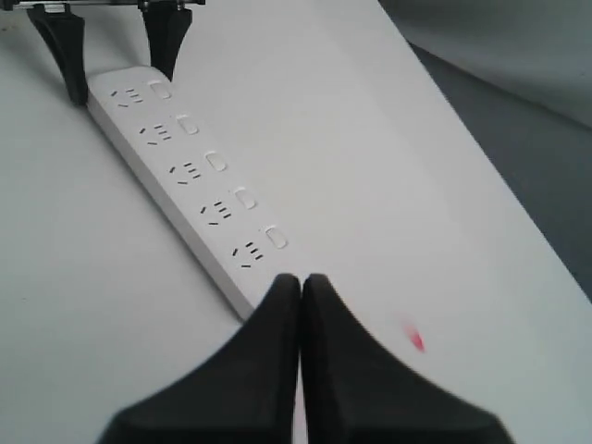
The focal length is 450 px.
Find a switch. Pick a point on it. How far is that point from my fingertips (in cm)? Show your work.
Where the fingertips would meet: at (300, 328), depth ≈ 12.0 cm
Switch: at (274, 235), depth ≈ 37.9 cm
Ahead = object depth - fingertip depth = 37.9 - 12.0 = 25.9 cm
Right of the fingertips ≈ -1.9 cm
Down from the fingertips ≈ -0.5 cm
Straight-line distance = sqrt(ahead^2 + right^2 + down^2) = sqrt(25.9^2 + (-1.9)^2 + (-0.5)^2) = 26.0 cm
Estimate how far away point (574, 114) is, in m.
0.787
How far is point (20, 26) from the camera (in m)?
0.412
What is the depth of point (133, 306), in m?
0.320
